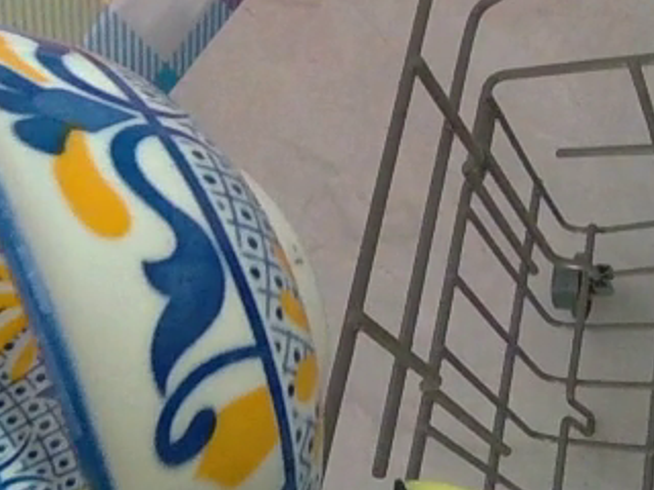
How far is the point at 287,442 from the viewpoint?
88 mm

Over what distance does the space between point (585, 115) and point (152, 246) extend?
1.574 feet

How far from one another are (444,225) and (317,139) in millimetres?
139

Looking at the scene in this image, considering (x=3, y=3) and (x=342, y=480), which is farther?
(x=3, y=3)

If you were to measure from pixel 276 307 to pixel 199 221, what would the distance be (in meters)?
0.014

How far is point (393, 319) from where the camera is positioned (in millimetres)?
511

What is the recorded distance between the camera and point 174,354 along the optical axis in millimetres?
73

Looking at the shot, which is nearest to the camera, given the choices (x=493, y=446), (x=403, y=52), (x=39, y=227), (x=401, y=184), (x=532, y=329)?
(x=39, y=227)

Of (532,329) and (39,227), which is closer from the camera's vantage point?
(39,227)

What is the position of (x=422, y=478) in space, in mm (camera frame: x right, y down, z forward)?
(52, 130, 457)

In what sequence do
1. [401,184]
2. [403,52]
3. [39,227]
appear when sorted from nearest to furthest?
[39,227], [401,184], [403,52]

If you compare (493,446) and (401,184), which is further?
(401,184)

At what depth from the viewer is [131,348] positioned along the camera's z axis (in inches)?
2.71

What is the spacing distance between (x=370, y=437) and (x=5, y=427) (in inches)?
13.67

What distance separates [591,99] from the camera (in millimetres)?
516

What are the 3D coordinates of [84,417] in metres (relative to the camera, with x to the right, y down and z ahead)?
(-0.019, 0.014, 0.063)

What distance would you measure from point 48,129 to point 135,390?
0.084 feet

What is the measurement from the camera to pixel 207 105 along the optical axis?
0.696m

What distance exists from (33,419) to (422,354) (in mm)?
355

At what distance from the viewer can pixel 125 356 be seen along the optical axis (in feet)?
0.224

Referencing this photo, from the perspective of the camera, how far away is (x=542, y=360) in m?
0.455

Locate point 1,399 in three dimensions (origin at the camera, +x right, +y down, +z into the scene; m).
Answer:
(-0.065, 0.031, 0.155)

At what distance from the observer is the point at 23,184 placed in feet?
0.217
